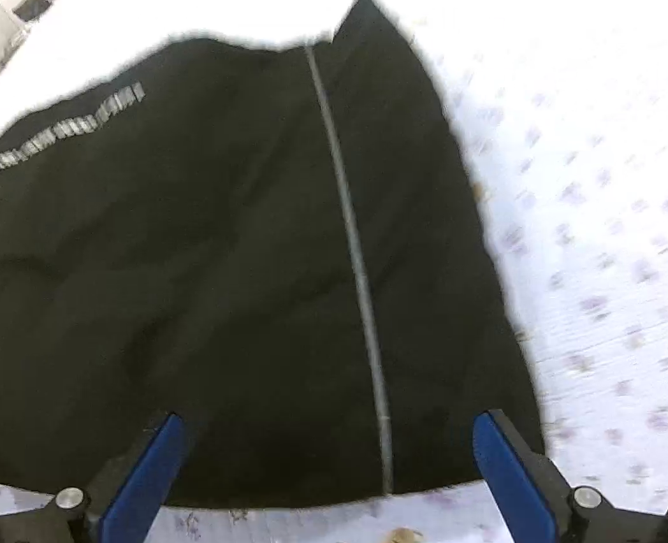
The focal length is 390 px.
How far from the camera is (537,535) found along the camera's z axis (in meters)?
0.062

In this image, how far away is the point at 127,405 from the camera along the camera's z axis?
141 millimetres

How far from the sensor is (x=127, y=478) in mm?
72

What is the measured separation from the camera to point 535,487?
0.070m

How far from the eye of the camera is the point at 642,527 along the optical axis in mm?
50

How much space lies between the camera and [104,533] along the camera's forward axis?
5.5 centimetres

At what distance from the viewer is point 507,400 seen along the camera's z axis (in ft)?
0.483

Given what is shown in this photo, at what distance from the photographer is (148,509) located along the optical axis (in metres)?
0.076
